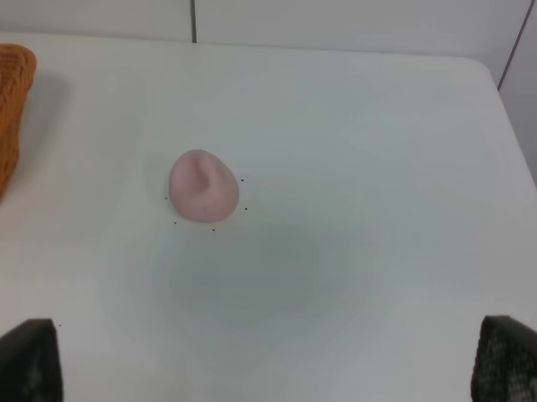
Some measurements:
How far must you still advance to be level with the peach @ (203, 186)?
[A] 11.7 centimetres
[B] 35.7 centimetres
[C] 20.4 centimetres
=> B
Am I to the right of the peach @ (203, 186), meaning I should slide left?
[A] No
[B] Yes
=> B
